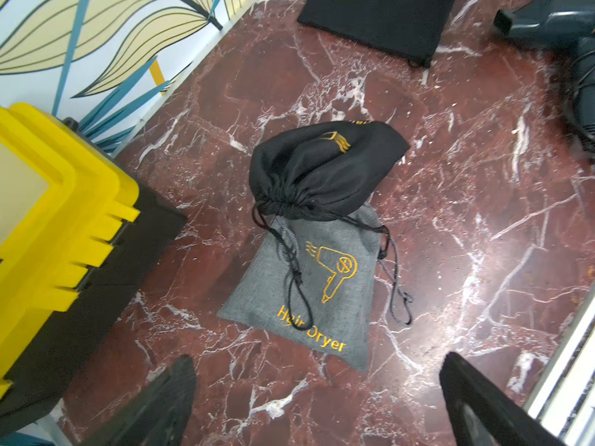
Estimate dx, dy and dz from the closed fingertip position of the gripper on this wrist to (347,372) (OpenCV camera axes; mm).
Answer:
(63, 147, 251)

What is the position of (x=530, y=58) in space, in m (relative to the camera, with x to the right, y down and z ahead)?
(0.391, -0.259, 0.386)

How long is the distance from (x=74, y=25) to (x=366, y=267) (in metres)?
0.476

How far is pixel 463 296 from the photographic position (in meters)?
0.340

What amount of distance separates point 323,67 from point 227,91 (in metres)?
0.174

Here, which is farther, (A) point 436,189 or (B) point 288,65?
(B) point 288,65

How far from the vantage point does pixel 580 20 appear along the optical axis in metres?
0.328

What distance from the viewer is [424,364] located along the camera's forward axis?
33.3 centimetres

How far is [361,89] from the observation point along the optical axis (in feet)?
1.377

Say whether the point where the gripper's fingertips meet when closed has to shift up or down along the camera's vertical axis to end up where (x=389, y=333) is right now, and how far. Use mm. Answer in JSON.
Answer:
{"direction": "down", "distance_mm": 98}

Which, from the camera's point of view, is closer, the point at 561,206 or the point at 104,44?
the point at 561,206

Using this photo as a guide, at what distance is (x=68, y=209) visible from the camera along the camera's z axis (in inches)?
9.94

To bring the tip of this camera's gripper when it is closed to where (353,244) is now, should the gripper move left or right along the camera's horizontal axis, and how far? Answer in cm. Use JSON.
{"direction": "right", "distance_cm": 5.9}

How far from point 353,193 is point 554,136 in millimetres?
374

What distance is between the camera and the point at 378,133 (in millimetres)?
301

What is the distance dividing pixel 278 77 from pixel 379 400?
0.503 meters

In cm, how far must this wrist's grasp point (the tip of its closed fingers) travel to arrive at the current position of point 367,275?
20.8

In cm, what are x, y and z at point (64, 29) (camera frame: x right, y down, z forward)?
(-29.8, -23.4, 34.9)

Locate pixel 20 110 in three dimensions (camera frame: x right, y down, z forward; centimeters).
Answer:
(-29.5, -11.4, 29.5)

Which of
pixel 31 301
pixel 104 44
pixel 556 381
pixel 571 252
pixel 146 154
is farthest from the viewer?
pixel 146 154

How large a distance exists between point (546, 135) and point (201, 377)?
2.061ft

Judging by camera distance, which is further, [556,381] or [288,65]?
[288,65]

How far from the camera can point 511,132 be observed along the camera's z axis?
370mm

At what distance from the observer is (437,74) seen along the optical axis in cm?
40.5

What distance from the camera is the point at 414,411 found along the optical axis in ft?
1.068

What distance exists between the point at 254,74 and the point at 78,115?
0.278 metres

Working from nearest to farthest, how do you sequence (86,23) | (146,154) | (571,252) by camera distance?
(571,252) < (86,23) < (146,154)
